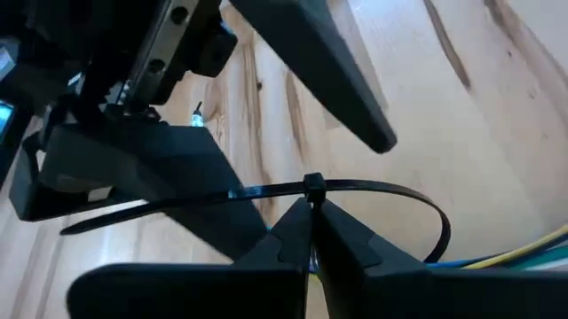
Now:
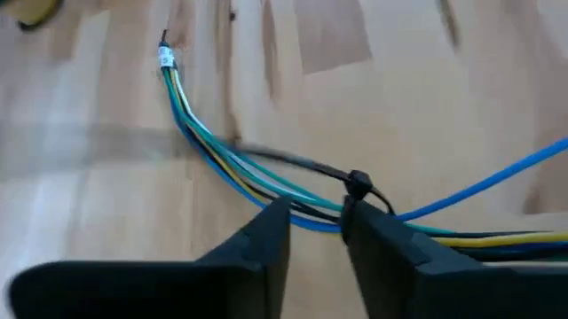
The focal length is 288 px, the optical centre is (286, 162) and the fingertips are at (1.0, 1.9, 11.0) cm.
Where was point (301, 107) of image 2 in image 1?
[328, 160]
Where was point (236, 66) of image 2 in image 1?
[266, 127]
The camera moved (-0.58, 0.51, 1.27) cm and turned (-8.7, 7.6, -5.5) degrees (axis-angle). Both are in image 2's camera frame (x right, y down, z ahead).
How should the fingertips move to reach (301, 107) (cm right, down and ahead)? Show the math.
Same point in image 1: (328, 160)
Lens distortion: small
Corrected for the turn = (328, 160) rotated by (8.7, -7.6, 5.5) degrees = (292, 118)
Disparity in y = 118 - 107 = 11 px
Pixels from centre = 118 - 162 = -44 px
Depth = (focal length · move down - pixels from centre · move ahead) / disparity = (288 · 0.51 - (-44) · 1.27) / 11 = (146.88 - (-55.88)) / 11 = 202.76 / 11 = 18.4 cm
Right of the camera = (x - centre x) · depth / focal length = (301 - 286) · 18.4 / 288 = 1.0 cm
Down from the camera = (y - centre y) · depth / focal length = (107 - 162) · 18.4 / 288 = -3.5 cm
Offset = (right, down, depth) - fingertips = (1.0, -3.5, 18.4) - (1.0, 1.9, 11.0) = (0.0, -5.4, 7.4) cm
Would closing now pinch that exact spot? no
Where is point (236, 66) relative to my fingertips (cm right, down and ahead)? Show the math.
Same point in image 1: (266, 127)
Lens distortion: small, but the point shifts too little to triangulate reliably
Estimated depth ≈ 21.0 cm
Right of the camera = (x - centre x) · depth / focal length = (236 - 286) · 21.0 / 288 = -3.6 cm
Down from the camera = (y - centre y) · depth / focal length = (66 - 162) · 21.0 / 288 = -7.0 cm
Offset = (right, down, depth) - fingertips = (-3.6, -7.0, 21.0) - (1.0, 1.9, 11.0) = (-4.6, -8.9, 10.0) cm
Would closing now pinch that exact spot? no
